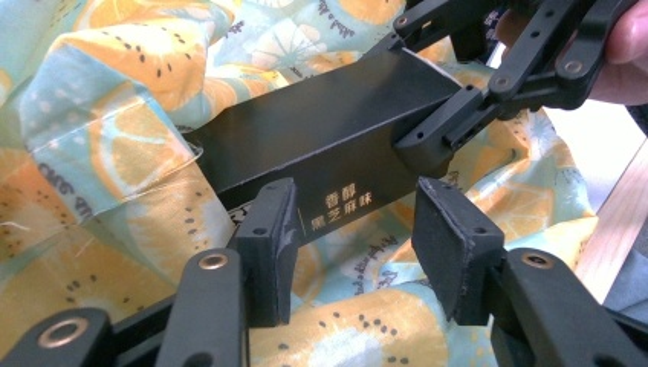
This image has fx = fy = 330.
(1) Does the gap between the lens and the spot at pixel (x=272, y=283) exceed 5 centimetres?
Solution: Yes
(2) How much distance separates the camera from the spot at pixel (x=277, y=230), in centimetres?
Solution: Around 7.6 centimetres
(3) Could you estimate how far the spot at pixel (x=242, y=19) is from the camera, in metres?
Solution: Around 0.185 metres
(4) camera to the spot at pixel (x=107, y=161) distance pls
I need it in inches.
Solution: Around 3.6 inches
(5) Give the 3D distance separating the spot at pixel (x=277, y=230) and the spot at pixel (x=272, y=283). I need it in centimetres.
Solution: Around 1.2 centimetres
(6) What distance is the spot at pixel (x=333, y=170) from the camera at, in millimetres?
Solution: Around 128 millimetres
